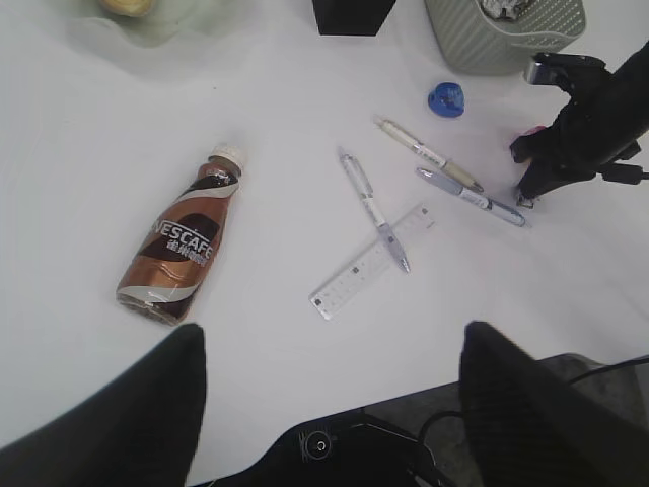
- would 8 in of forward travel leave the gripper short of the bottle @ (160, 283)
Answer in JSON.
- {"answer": true}
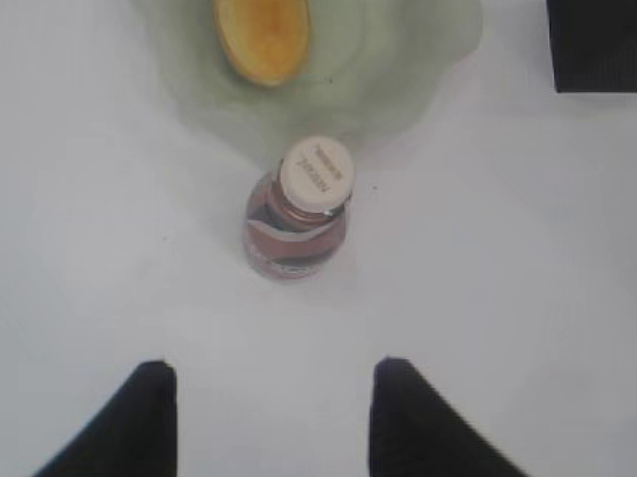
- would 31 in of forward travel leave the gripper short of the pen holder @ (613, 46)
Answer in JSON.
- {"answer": false}
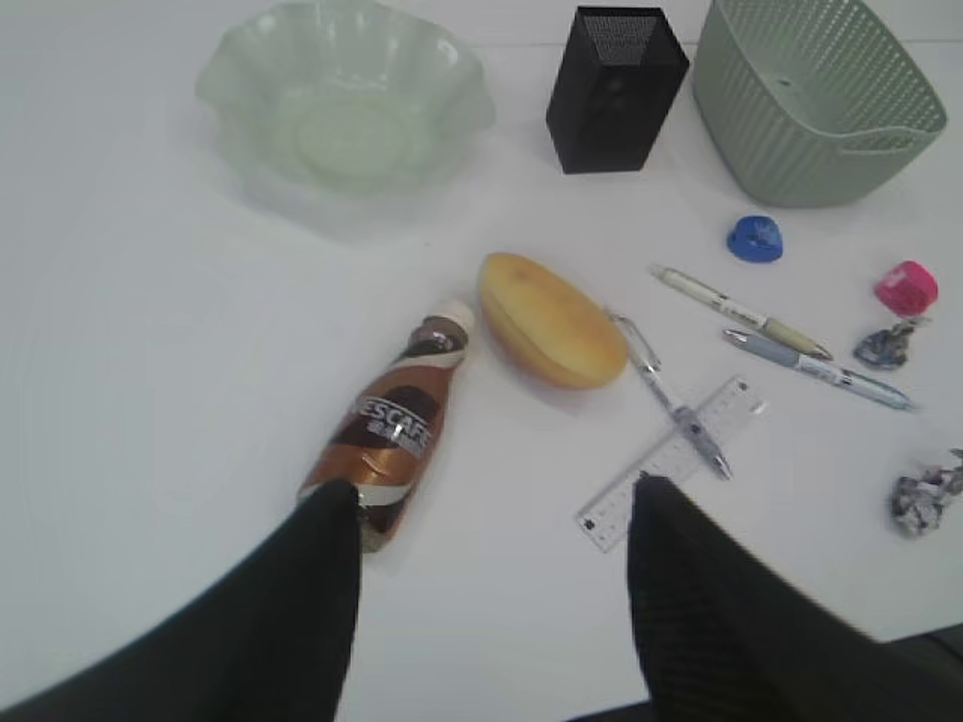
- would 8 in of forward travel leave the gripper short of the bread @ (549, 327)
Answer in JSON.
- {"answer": true}
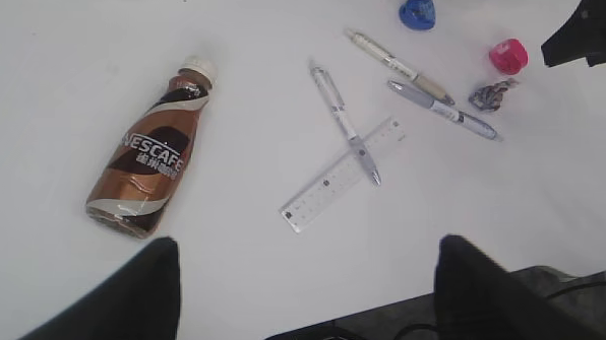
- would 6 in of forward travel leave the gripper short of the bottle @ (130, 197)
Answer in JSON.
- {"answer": true}
